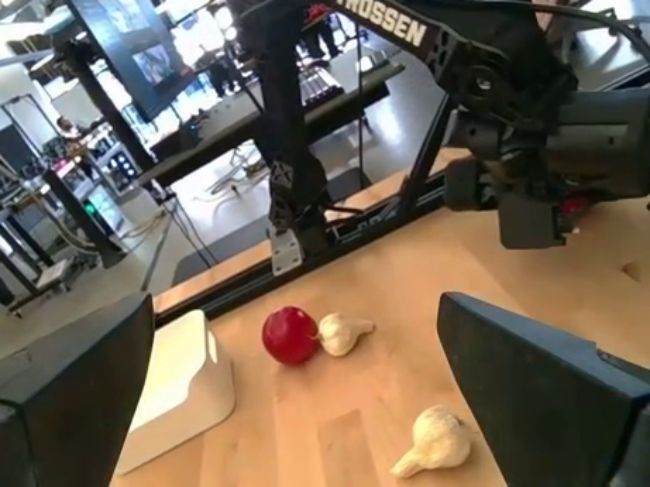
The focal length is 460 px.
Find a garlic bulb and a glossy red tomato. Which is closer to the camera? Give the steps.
Garlic bulb: at (442, 432), depth ≈ 35.1 cm
Glossy red tomato: at (291, 326), depth ≈ 54.4 cm
Depths: 35.1 < 54.4
Answer: garlic bulb
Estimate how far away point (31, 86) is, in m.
4.938
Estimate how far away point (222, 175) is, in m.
4.467
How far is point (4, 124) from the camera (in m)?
4.696
